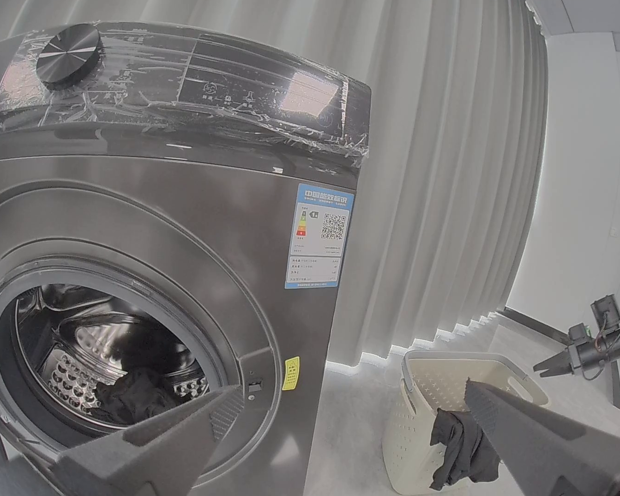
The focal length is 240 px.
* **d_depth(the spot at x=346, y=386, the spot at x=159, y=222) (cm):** 67.5
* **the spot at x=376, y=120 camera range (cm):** 78.0
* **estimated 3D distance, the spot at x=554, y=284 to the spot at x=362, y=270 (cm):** 194.0
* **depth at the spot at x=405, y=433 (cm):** 44.3
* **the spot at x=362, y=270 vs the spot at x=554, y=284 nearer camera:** spot at x=362, y=270
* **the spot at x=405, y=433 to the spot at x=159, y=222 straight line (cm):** 63.2
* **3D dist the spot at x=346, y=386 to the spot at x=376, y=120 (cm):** 102.8
